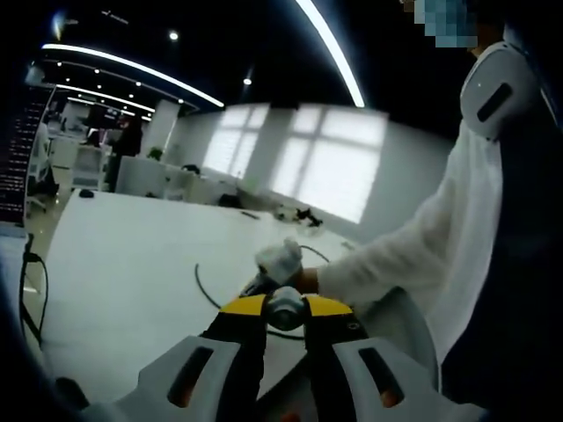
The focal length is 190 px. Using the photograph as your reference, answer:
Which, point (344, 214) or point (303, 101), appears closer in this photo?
point (344, 214)

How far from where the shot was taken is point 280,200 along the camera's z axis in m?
3.100

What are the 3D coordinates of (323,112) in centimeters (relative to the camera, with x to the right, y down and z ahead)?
(66.8, -170.9, 281.4)

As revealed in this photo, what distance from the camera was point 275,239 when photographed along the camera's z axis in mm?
1152

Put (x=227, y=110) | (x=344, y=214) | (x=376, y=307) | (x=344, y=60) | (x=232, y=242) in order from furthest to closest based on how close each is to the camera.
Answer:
1. (x=227, y=110)
2. (x=344, y=214)
3. (x=344, y=60)
4. (x=232, y=242)
5. (x=376, y=307)

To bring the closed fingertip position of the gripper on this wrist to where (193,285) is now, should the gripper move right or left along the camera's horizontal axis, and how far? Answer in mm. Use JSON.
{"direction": "left", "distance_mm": 250}

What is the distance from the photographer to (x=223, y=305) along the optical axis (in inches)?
16.13

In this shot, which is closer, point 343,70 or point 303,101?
point 343,70

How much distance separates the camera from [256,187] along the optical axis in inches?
132.87

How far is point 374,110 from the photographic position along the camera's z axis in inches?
93.15

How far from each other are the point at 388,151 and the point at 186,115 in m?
6.252

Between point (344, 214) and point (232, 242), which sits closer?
point (232, 242)

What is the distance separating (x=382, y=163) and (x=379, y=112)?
2.808 feet

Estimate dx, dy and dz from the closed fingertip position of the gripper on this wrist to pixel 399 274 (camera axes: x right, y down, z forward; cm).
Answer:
(19.8, 5.1, 15.1)

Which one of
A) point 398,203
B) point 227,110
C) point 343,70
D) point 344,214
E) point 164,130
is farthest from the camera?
point 164,130

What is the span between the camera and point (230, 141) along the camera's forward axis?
12.741ft

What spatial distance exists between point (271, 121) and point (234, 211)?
2.539m

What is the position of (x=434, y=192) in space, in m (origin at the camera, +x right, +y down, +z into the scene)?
(2.006, -0.254, 1.890)

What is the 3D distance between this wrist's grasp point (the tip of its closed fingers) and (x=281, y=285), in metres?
0.203

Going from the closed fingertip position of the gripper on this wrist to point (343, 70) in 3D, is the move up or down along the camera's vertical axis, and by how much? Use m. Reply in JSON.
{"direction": "up", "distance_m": 1.684}

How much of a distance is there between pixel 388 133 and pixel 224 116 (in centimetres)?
377.3

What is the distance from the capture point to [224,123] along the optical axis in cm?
405.9

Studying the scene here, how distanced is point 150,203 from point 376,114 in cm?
302.6

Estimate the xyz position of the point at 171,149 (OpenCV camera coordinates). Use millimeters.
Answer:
(-4076, -2268, 5543)

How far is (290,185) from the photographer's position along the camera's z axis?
3.023 meters

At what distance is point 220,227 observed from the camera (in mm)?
998

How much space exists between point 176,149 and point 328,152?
520.7cm
